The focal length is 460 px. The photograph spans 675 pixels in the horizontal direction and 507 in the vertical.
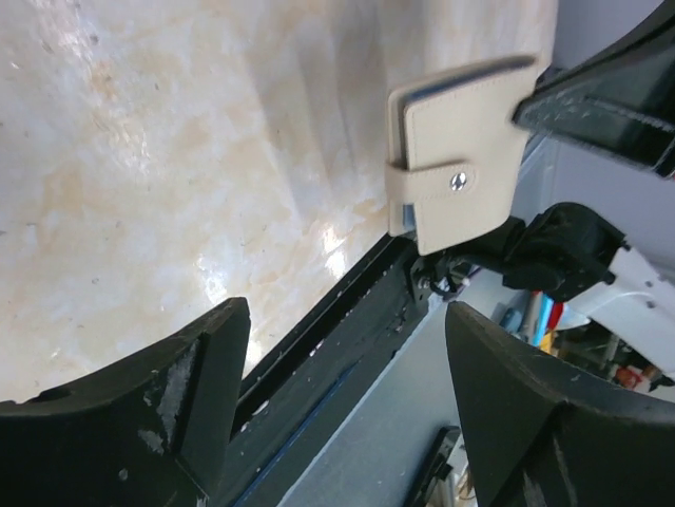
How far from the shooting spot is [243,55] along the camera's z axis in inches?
9.16

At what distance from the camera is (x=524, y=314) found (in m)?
0.846

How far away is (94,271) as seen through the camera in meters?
0.211

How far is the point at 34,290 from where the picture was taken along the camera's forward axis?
0.194 m

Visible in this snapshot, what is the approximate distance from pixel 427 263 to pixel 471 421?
354 mm

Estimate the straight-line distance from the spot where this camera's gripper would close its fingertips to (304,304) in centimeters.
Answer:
19.9

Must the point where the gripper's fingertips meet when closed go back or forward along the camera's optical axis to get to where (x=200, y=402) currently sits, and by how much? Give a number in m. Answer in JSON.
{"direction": "back", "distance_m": 0.047}

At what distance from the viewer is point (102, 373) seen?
0.284ft

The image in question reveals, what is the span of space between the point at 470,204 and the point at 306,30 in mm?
139

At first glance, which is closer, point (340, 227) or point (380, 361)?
point (340, 227)

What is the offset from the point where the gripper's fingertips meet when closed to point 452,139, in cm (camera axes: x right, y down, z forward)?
(5.9, -7.9, 9.1)

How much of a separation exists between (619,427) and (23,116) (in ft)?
0.669

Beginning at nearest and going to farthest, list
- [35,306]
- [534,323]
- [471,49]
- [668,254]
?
[35,306], [471,49], [668,254], [534,323]

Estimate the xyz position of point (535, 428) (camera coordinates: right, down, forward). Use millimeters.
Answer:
(34, 30, 77)

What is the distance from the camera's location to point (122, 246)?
0.218m

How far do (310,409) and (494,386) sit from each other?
12.78 inches

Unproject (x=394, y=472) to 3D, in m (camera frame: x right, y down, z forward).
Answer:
(0.079, 0.301, 0.623)

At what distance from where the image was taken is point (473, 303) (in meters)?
0.635

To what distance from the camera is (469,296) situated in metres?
0.616

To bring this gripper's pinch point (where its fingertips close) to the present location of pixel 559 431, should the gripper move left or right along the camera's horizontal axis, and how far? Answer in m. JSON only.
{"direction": "right", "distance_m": 0.032}

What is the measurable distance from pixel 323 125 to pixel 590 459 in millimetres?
263

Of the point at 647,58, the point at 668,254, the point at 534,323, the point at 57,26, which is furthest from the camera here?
the point at 534,323

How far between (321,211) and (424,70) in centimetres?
14.8

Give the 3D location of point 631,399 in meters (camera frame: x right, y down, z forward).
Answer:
(0.047, 0.023, 0.071)

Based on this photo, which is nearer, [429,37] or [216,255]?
[216,255]

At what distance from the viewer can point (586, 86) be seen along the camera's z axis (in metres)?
0.231
